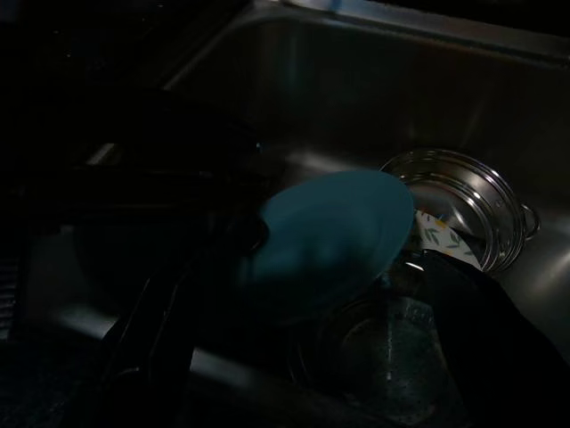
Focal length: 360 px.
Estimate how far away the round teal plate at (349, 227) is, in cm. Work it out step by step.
Physical size ≈ 16.1 cm
Endpoints: (238, 284), (411, 197)
Size in the image = √((411 − 238)² + (284 − 197)²) = 194 px
Distance = focal length × physical size ÷ size in the image = 360 × 16.1 ÷ 194 = 29.9 cm
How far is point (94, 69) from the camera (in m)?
0.226
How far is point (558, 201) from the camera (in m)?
0.441
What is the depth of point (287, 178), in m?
0.483
